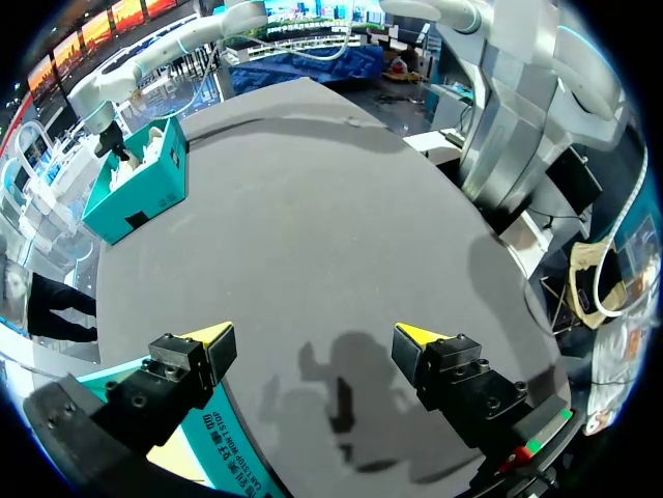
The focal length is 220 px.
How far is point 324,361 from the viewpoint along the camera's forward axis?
0.293 metres

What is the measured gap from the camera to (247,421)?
0.243 m

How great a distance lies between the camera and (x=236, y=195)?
0.459 m

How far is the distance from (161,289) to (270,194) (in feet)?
1.029

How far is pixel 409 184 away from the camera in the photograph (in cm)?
45.6

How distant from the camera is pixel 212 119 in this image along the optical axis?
2.237 feet

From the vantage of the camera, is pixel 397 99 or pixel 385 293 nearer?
pixel 385 293

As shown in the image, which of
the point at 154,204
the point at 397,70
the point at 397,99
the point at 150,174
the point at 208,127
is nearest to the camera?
the point at 150,174

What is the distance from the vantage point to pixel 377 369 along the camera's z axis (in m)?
0.283

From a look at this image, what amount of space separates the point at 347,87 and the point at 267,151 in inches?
111.41

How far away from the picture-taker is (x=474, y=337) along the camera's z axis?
11.40 inches

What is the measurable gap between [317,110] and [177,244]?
0.597 meters

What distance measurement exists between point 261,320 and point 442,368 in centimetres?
30.8

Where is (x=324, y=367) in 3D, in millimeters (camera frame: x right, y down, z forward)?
(0, 175, 289)

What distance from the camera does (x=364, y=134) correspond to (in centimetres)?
55.6

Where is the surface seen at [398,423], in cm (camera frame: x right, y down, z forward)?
(11.0, 26.2, 23.6)

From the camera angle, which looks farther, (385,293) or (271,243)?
(271,243)

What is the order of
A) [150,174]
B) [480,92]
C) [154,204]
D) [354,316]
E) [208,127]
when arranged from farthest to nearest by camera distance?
[208,127], [480,92], [154,204], [150,174], [354,316]

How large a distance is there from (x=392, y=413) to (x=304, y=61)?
2.956 metres

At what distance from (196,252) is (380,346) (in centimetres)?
38.1

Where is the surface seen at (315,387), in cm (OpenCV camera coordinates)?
(-1.4, 20.2, 27.4)

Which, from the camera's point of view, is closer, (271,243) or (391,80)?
(271,243)

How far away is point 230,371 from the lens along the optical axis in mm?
283
